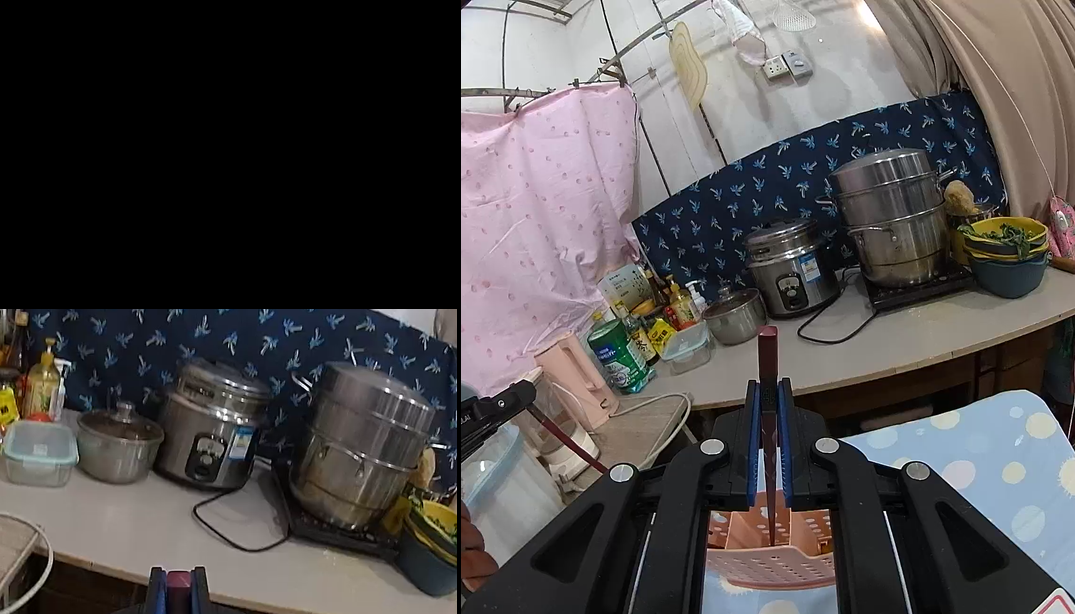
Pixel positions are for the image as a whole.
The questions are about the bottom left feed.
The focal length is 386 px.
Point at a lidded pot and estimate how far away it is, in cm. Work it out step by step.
Pixel: (118, 444)
Edge pixels: (77, 443), (161, 443)
Size in pixels = 161 − 77 = 84 px
Physical size ≈ 17.2 cm
Distance from the camera = focal length × physical size ÷ size in pixels = 386 × 17.2 ÷ 84 = 79.0 cm
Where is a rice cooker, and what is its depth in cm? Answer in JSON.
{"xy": [215, 435], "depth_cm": 80.3}
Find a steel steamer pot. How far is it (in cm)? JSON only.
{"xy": [365, 447], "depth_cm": 69.4}
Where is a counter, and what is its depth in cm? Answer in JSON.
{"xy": [152, 522], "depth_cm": 71.0}
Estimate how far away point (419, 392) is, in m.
0.986
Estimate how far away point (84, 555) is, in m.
0.576
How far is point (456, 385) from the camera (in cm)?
91.6
